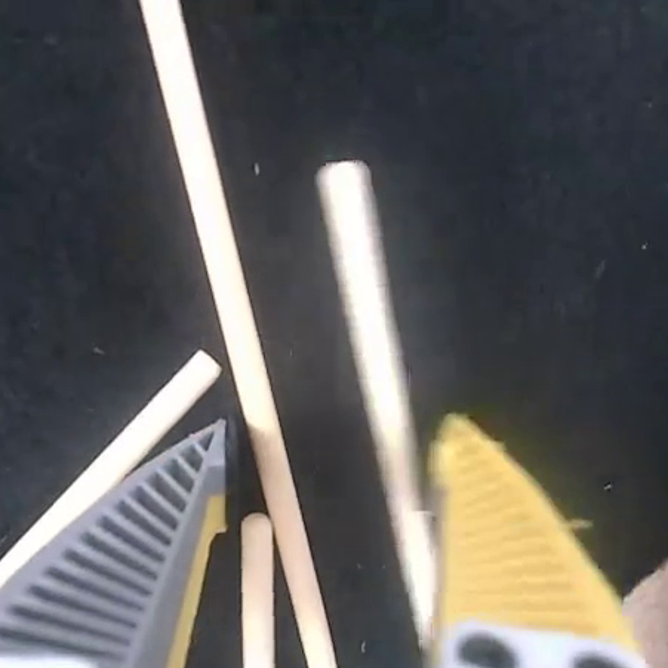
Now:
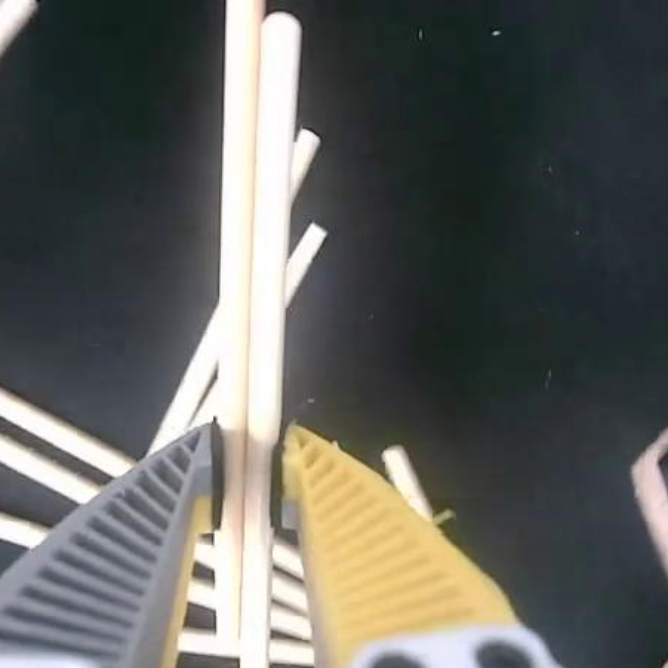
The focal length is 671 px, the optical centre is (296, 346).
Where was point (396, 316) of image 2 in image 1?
hidden
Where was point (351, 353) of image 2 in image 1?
hidden
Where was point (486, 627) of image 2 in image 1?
on the gripper
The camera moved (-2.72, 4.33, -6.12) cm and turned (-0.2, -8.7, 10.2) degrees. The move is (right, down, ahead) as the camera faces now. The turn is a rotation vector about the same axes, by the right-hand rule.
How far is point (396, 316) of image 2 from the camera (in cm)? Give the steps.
Match in image 1: hidden, so can't triangulate
Estimated depth ≈ 18.9 cm
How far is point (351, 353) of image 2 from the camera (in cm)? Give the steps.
Match in image 1: hidden, so can't triangulate
Estimated depth ≈ 19.1 cm
